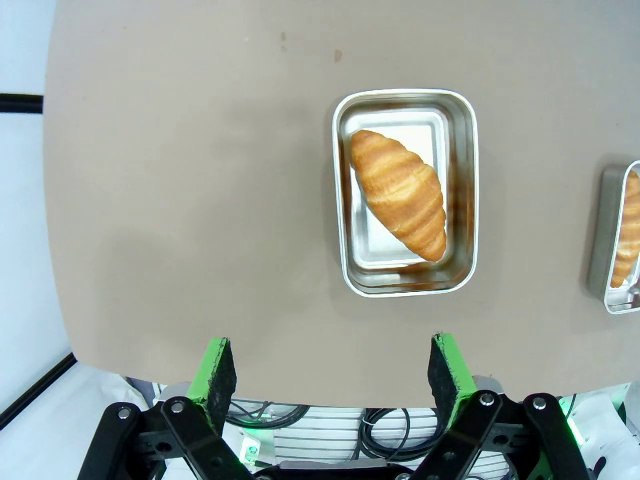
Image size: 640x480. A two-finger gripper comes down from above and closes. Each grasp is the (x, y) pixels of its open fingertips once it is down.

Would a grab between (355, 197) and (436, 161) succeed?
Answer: Yes

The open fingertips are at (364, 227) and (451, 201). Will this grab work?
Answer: Yes

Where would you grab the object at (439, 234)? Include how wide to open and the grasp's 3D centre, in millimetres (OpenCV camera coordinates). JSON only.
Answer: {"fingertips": [[359, 211], [445, 178]], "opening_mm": 90, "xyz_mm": [79, -48, 338]}

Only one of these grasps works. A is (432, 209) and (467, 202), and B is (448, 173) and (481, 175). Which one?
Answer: B

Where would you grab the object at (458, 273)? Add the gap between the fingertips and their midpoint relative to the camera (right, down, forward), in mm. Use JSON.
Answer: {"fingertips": [[448, 188], [480, 187]], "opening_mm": 35, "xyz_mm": [147, -58, 346]}

